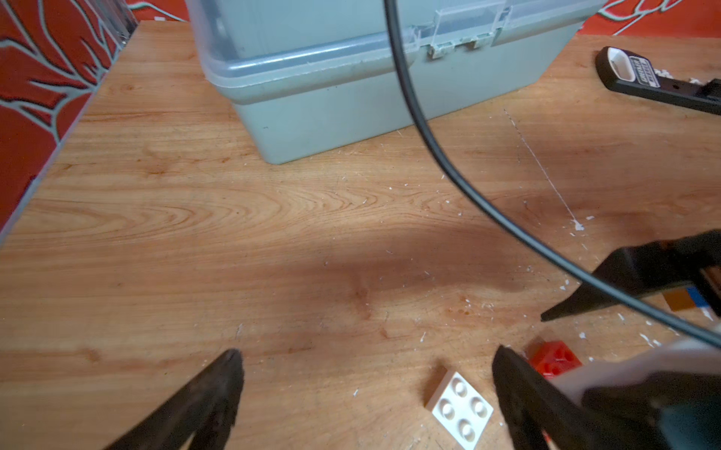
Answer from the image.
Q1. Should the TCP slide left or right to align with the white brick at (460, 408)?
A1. Right

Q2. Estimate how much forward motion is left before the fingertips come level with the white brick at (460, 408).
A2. About 4 cm

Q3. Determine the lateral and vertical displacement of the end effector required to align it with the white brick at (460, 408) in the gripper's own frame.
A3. Right 7 cm, down 10 cm

